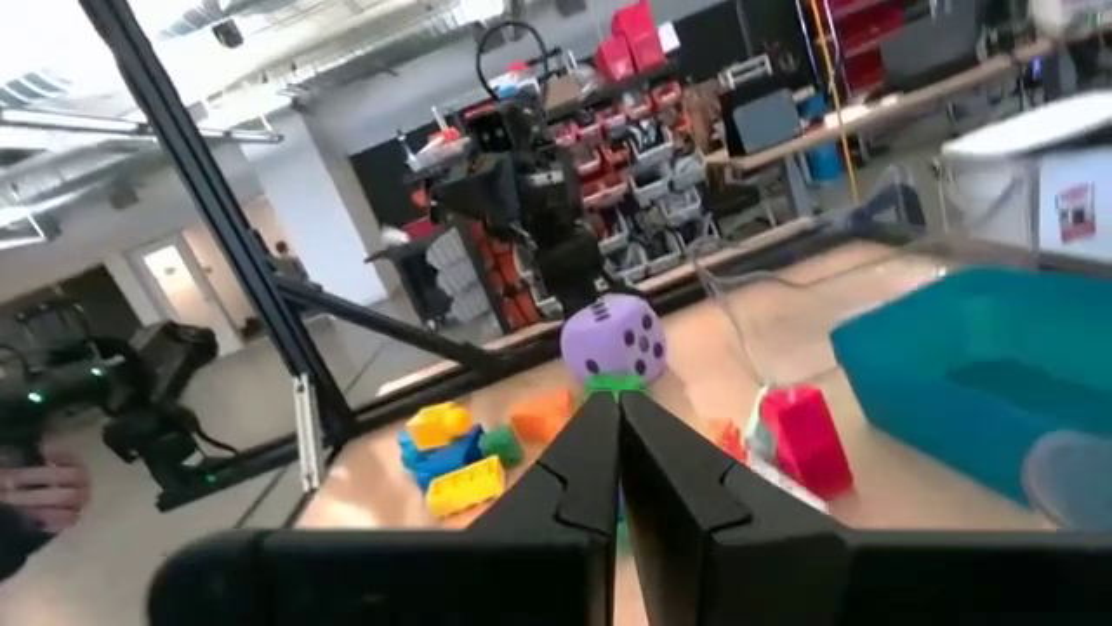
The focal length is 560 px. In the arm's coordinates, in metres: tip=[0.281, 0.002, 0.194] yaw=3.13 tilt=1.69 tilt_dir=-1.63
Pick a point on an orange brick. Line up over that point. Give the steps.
Orange brick: at (542, 411)
Going straight down, the gripper lands: below the picture
Offset right in the picture ≈ -0.087 m
Offset up in the picture ≈ 0.394 m
Picture right, in the arm's axes = (cos(yaw), sin(yaw)) = (cos(3.13), sin(3.13)) = (-1.000, 0.012)
Picture up, in the arm's axes = (-sin(yaw), cos(yaw)) = (-0.012, -1.000)
Move = offset right × picture right + offset up × picture up = -0.087 × (-1.000, 0.012) + 0.394 × (-0.012, -1.000) = (0.082, -0.395) m
Target = tip + move = (0.281, 0.002) + (0.082, -0.395) = (0.363, -0.393) m
Length of the move = √(0.082² + (-0.395)²) = 0.403 m
Lined up to begin with (within 0.02 m)? 0.403 ≥ 0.02, so no
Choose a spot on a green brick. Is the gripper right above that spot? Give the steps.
Green brick: at (499, 444)
Going straight down, the gripper lands: below the picture
Offset right in the picture ≈ -0.130 m
Offset up in the picture ≈ 0.368 m
Picture right, in the arm's axes = (cos(yaw), sin(yaw)) = (cos(3.13), sin(3.13)) = (-1.000, 0.012)
Picture up, in the arm's axes = (-sin(yaw), cos(yaw)) = (-0.012, -1.000)
Move = offset right × picture right + offset up × picture up = -0.130 × (-1.000, 0.012) + 0.368 × (-0.012, -1.000) = (0.126, -0.370) m
Target = tip + move = (0.281, 0.002) + (0.126, -0.370) = (0.407, -0.368) m
Length of the move = √(0.126² + (-0.370)²) = 0.391 m
Lined up (within 0.02 m)? 0.391 ≥ 0.02, so no
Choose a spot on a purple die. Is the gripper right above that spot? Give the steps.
Purple die: at (612, 336)
Going straight down, the gripper lands: below the picture
Offset right in the picture ≈ -0.001 m
Offset up in the picture ≈ 0.421 m
Picture right, in the arm's axes = (cos(yaw), sin(yaw)) = (cos(3.13), sin(3.13)) = (-1.000, 0.012)
Picture up, in the arm's axes = (-sin(yaw), cos(yaw)) = (-0.012, -1.000)
Move = offset right × picture right + offset up × picture up = -0.001 × (-1.000, 0.012) + 0.421 × (-0.012, -1.000) = (-0.004, -0.421) m
Target = tip + move = (0.281, 0.002) + (-0.004, -0.421) = (0.277, -0.419) m
Length of the move = √((-0.004)² + (-0.421)²) = 0.421 m
Lined up (within 0.02 m)? 0.421 ≥ 0.02, so no
